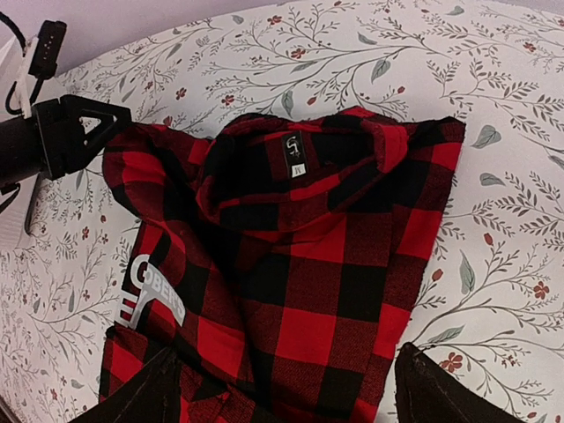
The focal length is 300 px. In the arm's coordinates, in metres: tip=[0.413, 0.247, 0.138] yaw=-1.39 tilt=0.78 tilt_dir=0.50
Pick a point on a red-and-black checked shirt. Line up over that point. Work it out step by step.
Red-and-black checked shirt: at (278, 313)
Going straight down, the gripper lands at: (336, 328)
Error right in the picture ≈ -0.042 m
Error up in the picture ≈ 0.012 m
Picture right, in the arm's axes = (cos(yaw), sin(yaw)) = (cos(-1.39), sin(-1.39)) = (0.180, -0.984)
Picture up, in the arm's axes = (-sin(yaw), cos(yaw)) = (0.984, 0.180)
Move = error right × picture right + error up × picture up = -0.042 × (0.180, -0.984) + 0.012 × (0.984, 0.180) = (0.004, 0.043) m
Target = tip + move = (0.413, 0.247) + (0.004, 0.043) = (0.417, 0.290) m
Distance to move = √(0.004² + 0.043²) = 0.043 m
Lined up before moving (within 0.02 m)? 0.043 ≥ 0.02, so no
